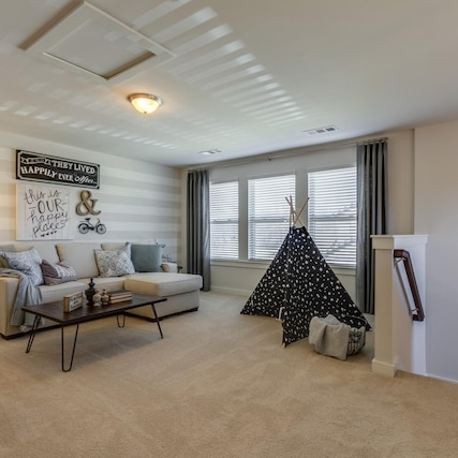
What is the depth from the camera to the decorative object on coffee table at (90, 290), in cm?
307.0
